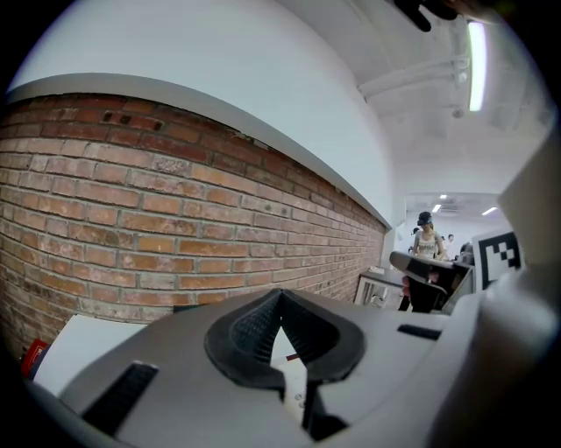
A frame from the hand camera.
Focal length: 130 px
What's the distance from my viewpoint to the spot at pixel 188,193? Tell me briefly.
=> Approximately 35.0 centimeters.
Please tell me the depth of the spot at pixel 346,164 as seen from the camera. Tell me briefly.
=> Roughly 65.0 centimeters from the viewpoint.
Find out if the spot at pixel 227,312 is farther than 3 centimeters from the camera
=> yep
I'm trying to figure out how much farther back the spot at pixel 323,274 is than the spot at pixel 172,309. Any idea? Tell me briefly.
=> Close to 50.6 centimeters.
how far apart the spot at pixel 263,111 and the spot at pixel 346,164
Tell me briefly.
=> The distance is about 52.5 centimeters.
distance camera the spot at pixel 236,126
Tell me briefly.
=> Somewhere near 36.3 centimeters.
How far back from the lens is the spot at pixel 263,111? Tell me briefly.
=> It's roughly 32.8 centimeters from the lens.
